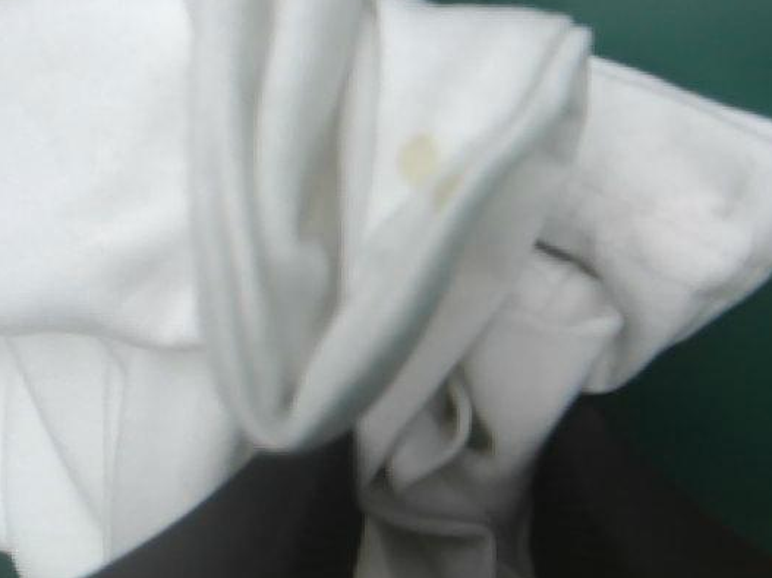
(1) How far do I shift left or right to line up with the wrinkled cloth at (569, 208)?
Solution: 1.6 centimeters to the right
(2) I'm the arm. In my wrist camera, how far is the wrinkled cloth at (569, 208) above or below where I'm pointing?
Solution: 4.3 centimeters up
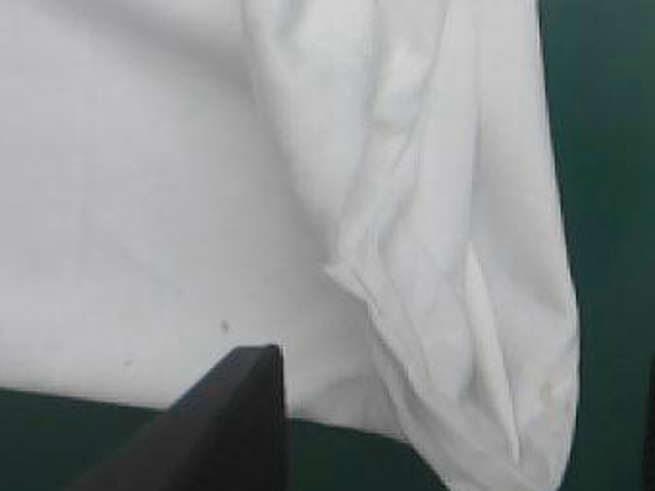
(3) How far do I shift left or right to line up with the wrinkled cloth at (193, 58)?
Solution: 6.9 centimeters to the left
(4) I'm the arm. In my wrist camera, how far is the wrinkled cloth at (193, 58) above or below where I'm pointing?
Solution: 1.3 centimeters up
